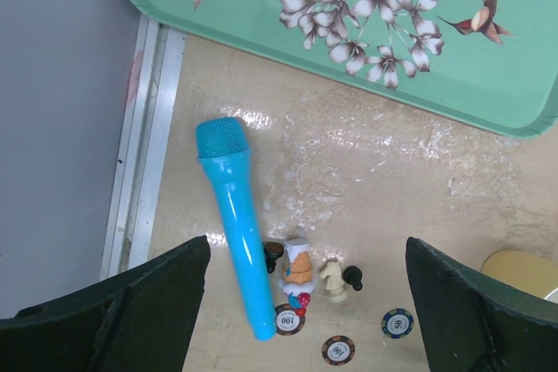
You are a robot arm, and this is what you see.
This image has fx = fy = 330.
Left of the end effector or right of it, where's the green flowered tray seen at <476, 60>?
right
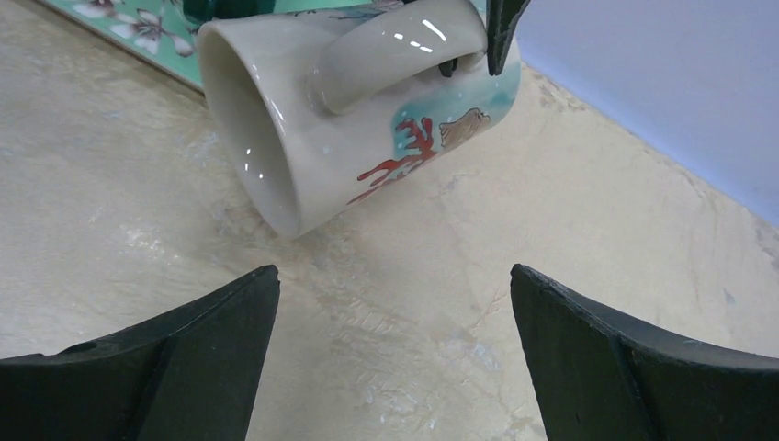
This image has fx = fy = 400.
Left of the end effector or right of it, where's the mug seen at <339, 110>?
left
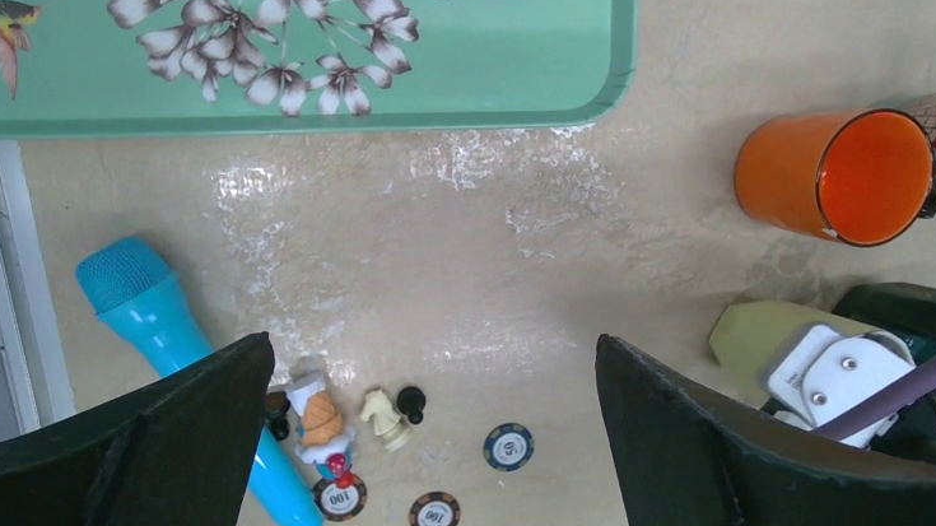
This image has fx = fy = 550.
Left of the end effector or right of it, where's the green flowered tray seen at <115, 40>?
left
